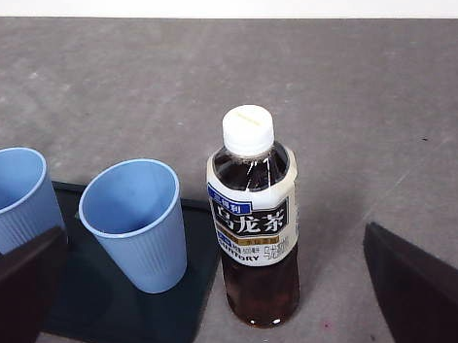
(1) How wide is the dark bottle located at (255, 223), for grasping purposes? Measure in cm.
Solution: 5.7 cm
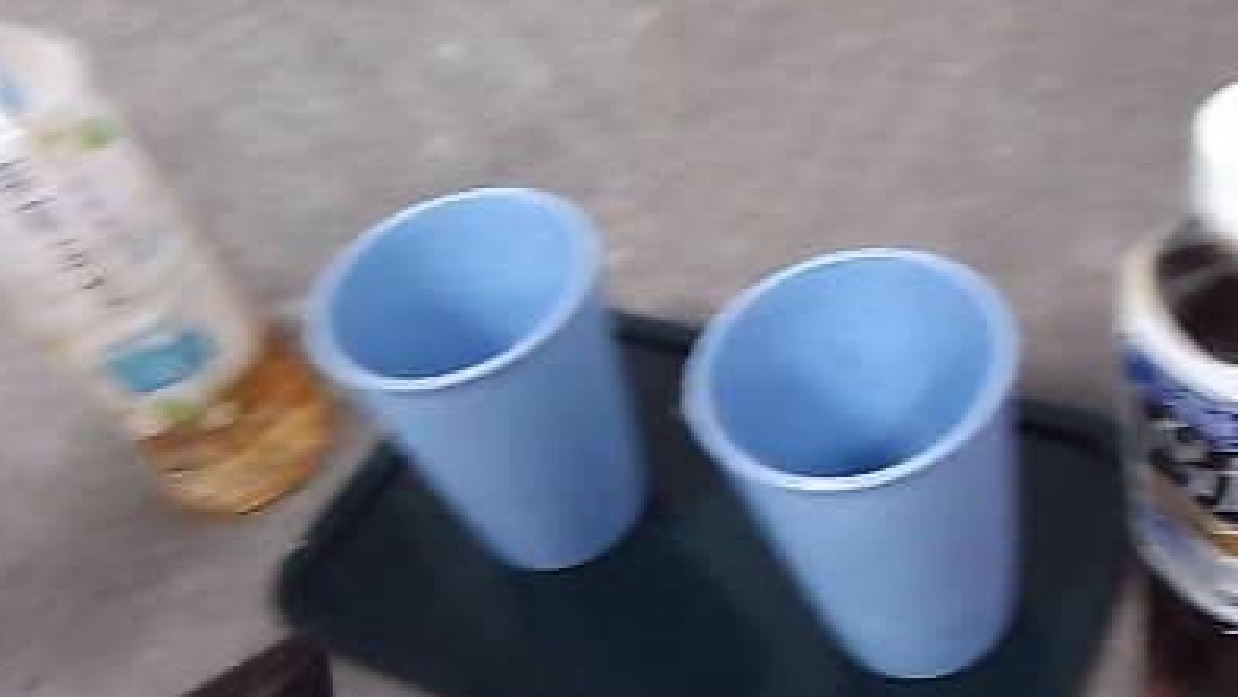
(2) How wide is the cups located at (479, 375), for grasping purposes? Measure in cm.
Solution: 7.4 cm
